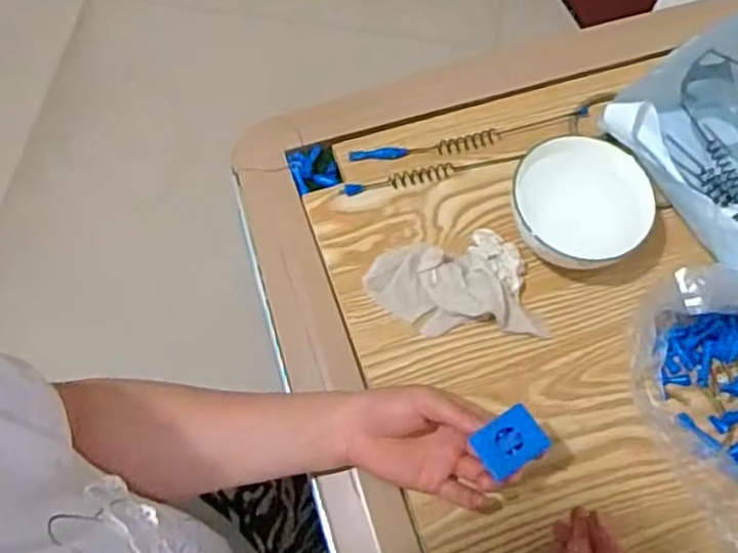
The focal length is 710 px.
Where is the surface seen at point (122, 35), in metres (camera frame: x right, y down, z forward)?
(-0.630, -0.617, 1.807)

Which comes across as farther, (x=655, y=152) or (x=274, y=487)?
(x=274, y=487)

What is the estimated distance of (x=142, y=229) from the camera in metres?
1.61

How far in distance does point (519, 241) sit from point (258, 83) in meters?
1.29

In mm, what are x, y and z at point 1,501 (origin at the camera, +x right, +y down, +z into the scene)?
(-161, 99, 310)

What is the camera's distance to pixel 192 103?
172.8 centimetres

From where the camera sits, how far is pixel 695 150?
2.134ft

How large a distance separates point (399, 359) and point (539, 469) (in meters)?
0.14

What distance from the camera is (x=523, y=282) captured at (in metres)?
0.58

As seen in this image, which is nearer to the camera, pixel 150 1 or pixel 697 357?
pixel 697 357

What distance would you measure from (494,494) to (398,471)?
7.7cm

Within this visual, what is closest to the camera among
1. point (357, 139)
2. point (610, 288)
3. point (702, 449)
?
point (702, 449)

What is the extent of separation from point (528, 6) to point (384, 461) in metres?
1.50

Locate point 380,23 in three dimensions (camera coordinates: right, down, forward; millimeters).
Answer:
(30, -642, 1790)

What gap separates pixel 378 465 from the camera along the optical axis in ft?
1.65

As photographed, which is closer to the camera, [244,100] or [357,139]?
[357,139]

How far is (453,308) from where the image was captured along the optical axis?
568mm

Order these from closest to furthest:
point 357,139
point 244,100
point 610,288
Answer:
1. point 610,288
2. point 357,139
3. point 244,100

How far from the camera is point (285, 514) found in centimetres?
70.0

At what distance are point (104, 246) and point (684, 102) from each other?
4.251 feet

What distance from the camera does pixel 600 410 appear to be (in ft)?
1.81

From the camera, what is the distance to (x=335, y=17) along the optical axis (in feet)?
5.96

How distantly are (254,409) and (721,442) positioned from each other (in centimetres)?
35.3
